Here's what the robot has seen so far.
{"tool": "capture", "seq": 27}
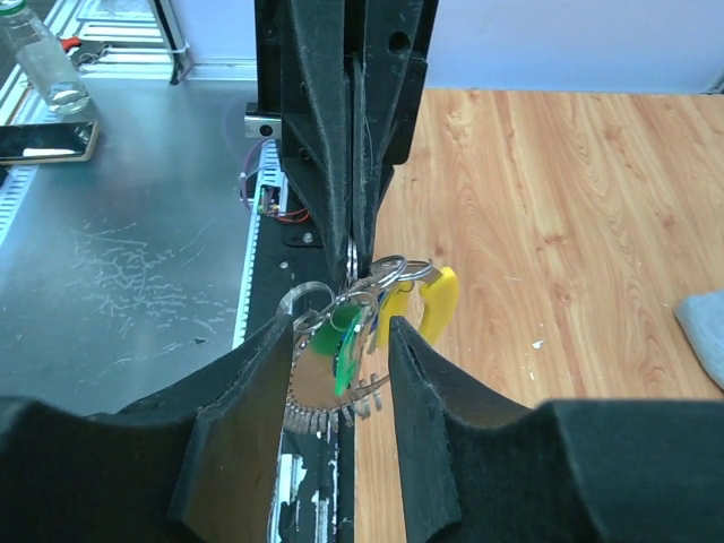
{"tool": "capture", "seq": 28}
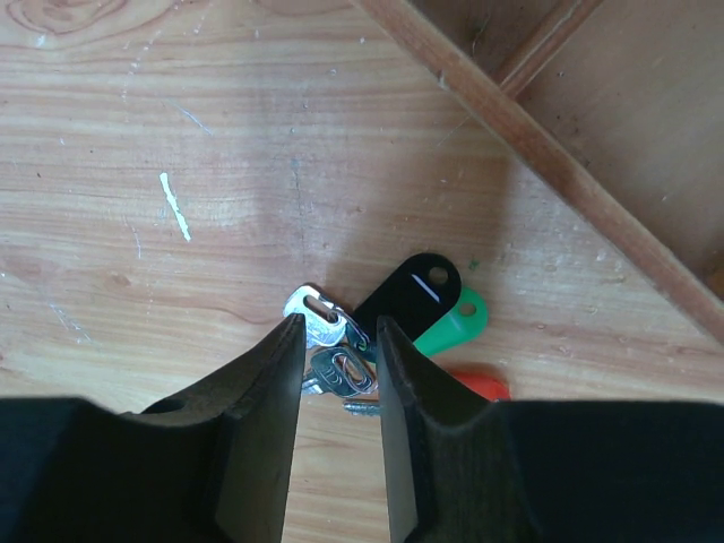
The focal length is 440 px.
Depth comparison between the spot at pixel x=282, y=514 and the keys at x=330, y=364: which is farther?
The keys at x=330, y=364, by depth.

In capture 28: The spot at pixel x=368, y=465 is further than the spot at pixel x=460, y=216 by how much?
Around 2.3 inches deeper.

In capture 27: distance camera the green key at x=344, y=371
6.5 inches from the camera.

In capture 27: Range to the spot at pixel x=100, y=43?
Roughly 32.5 inches from the viewpoint.

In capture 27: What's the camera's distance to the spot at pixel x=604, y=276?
It's 23.5 inches away.

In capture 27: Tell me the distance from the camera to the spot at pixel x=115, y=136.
Estimated at 27.7 inches.

